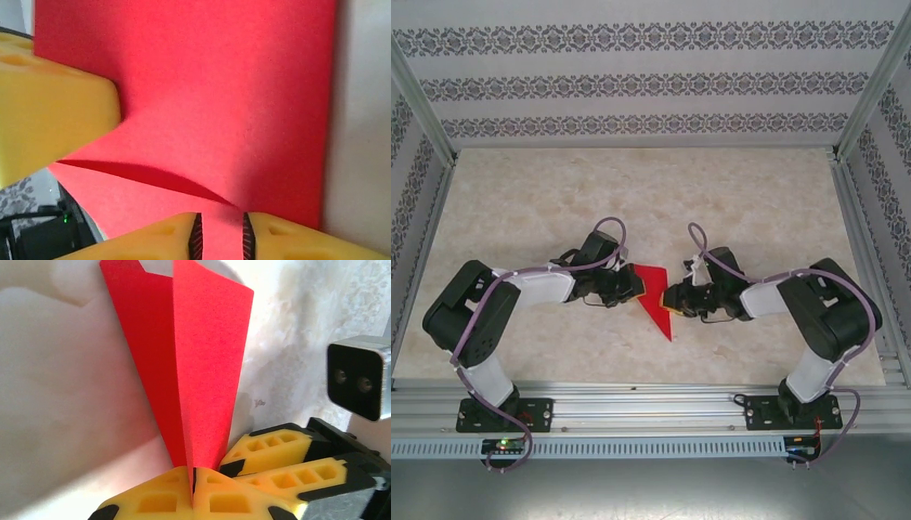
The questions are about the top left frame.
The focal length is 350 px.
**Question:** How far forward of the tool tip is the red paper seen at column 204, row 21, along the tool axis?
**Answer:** 18 mm

